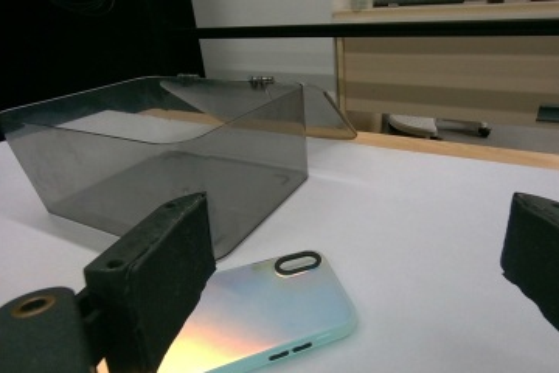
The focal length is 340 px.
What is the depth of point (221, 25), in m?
1.55
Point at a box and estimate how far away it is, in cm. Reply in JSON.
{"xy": [154, 167], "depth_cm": 21.6}
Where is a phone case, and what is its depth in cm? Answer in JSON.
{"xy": [267, 316], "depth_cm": 20.7}
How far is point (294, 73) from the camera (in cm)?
154.2
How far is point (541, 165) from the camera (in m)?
0.39
